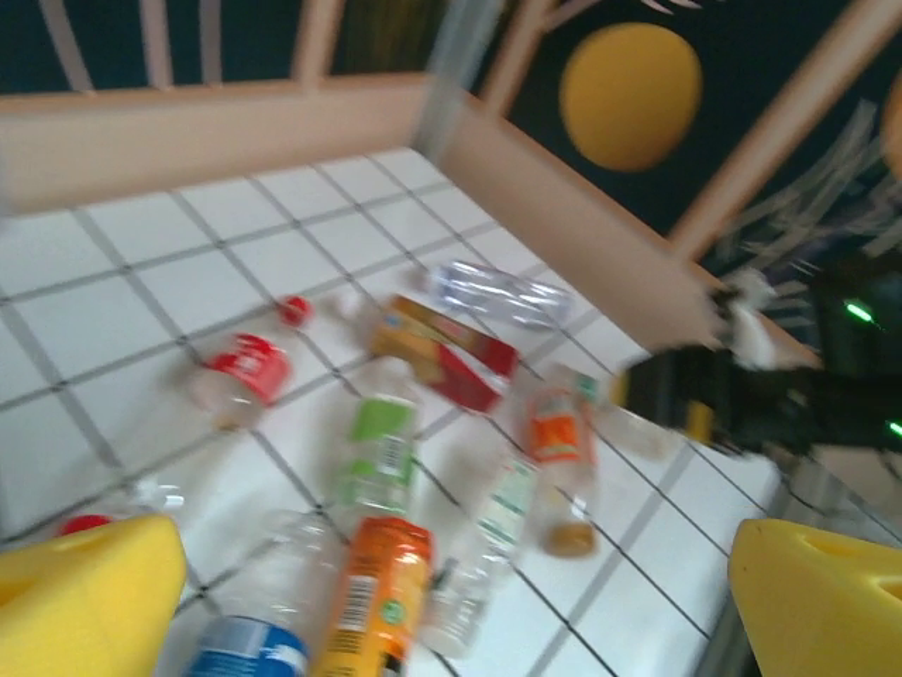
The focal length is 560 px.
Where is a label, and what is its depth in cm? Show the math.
Position in the image: (240, 648)
Endpoints: (199, 646), (305, 646)
Apparent size = 305 - 199 = 106 px
Actual size: about 5.8 cm
Distance = focal length * actual size / apparent size = 560 * 5.8 / 106 = 30.6 cm
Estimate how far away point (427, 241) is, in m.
0.736
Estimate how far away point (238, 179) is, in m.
0.679
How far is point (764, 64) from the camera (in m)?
0.613
